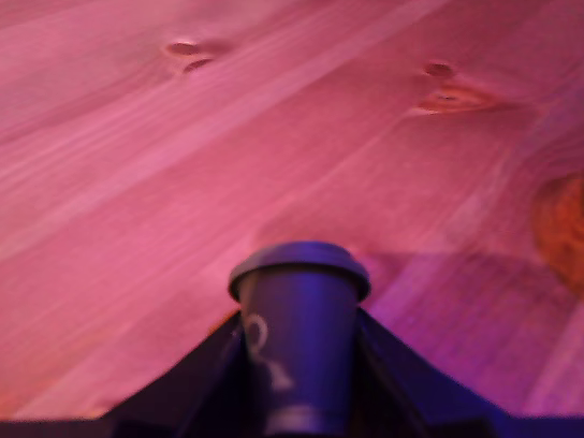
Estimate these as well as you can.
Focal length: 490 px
Point (x=510, y=404) closer than point (x=324, y=385)? Answer yes or no.

no

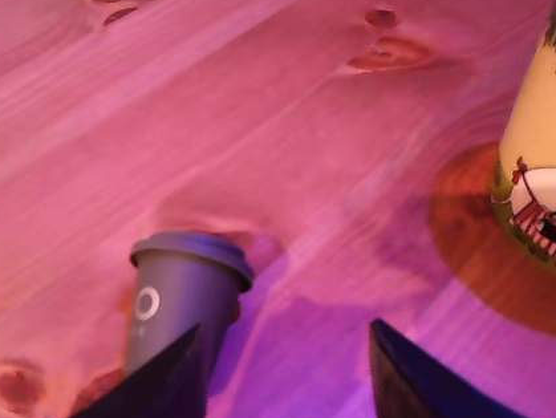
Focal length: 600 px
The capsule at pixel (x=177, y=303) closer than point (x=120, y=68)? Answer yes or no.

yes

